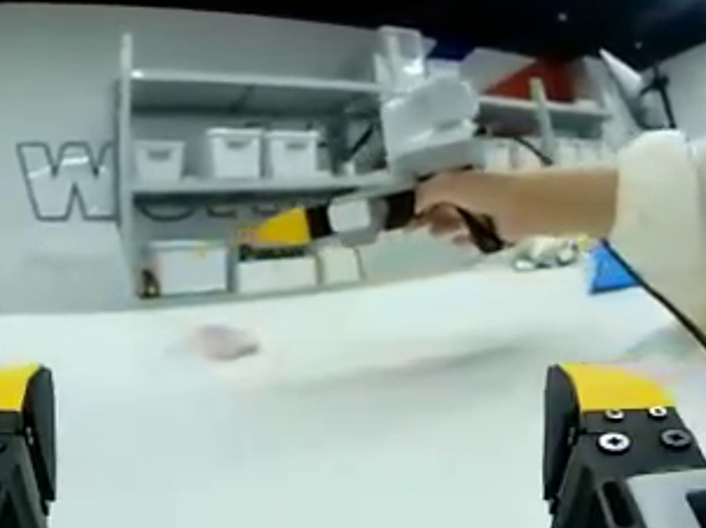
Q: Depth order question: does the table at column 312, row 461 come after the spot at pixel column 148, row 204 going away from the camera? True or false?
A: False.
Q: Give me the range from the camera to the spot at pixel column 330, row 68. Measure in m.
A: About 3.58 m.
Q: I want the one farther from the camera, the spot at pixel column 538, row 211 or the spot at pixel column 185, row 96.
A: The spot at pixel column 185, row 96.
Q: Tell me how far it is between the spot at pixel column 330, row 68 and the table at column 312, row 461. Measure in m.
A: About 3.71 m.
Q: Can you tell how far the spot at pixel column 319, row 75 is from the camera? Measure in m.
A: About 3.52 m.
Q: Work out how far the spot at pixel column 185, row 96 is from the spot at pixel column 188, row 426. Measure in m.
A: About 2.66 m.
